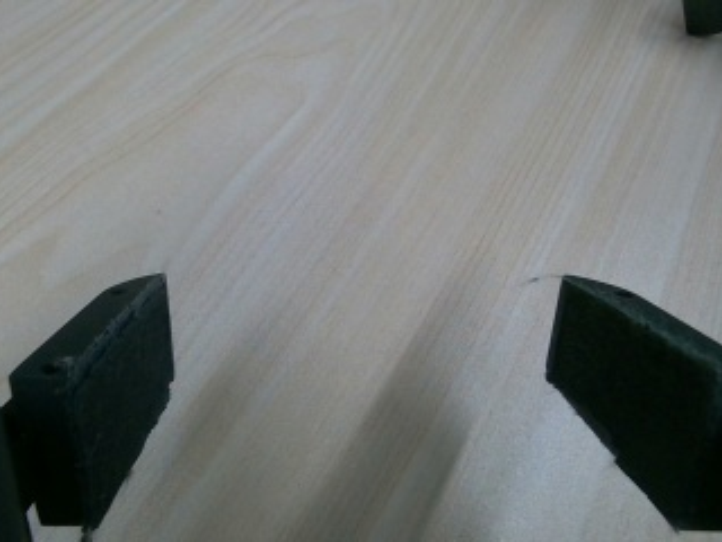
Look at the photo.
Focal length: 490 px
the surface at (350, 240) depth estimate (cm) ... 14
the surface at (64, 163) or the surface at (177, 448) in front ... surface at (177, 448)
the surface at (569, 303) distance from viewpoint (cm) ... 9
